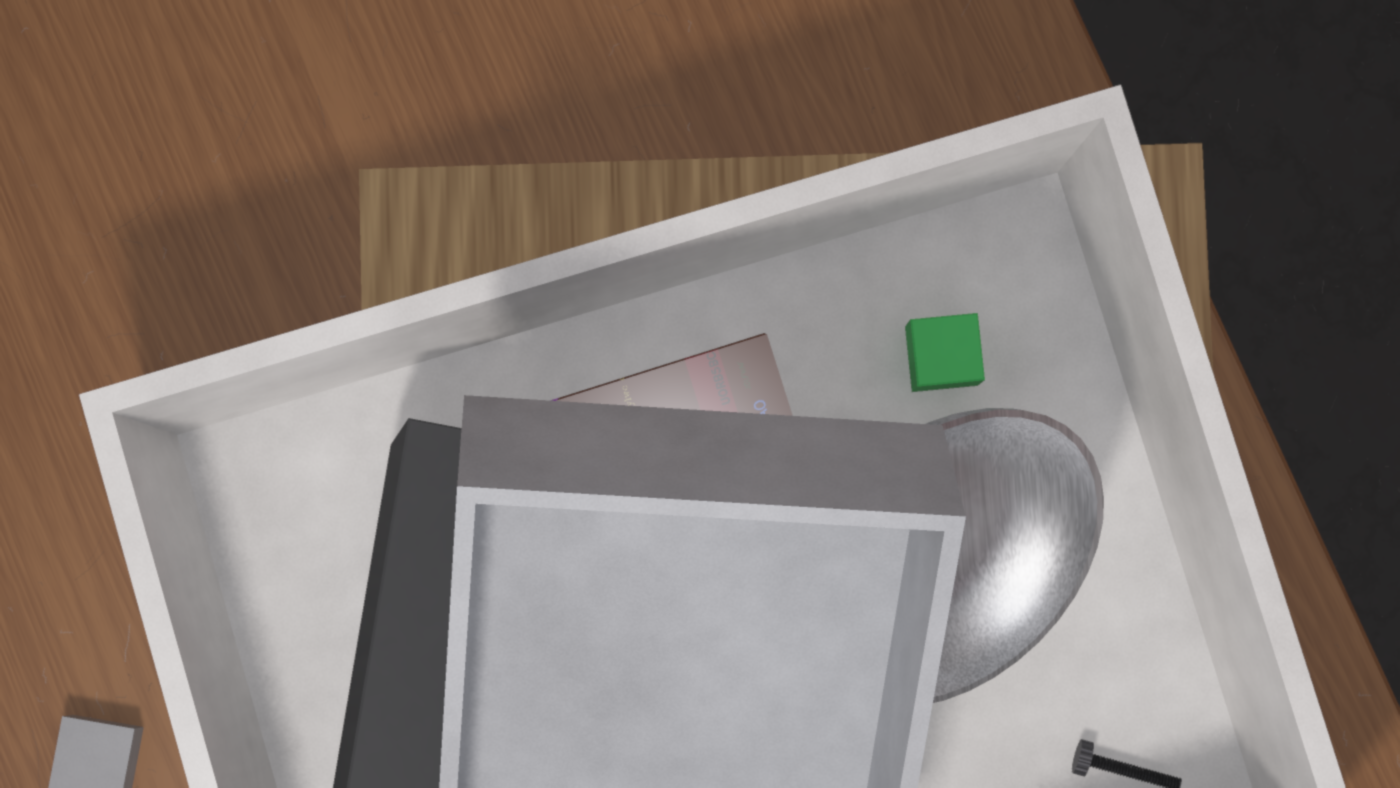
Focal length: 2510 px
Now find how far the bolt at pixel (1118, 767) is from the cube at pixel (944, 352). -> 182 millimetres.
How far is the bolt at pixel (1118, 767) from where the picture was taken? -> 1015 millimetres.
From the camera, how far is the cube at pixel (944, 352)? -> 1011 millimetres.
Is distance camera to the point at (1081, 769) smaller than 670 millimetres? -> Nope.
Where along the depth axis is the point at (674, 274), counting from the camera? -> 1003 millimetres.
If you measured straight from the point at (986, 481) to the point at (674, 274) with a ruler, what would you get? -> 160 millimetres.
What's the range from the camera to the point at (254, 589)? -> 1029 millimetres.
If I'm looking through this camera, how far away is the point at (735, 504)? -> 789 millimetres.
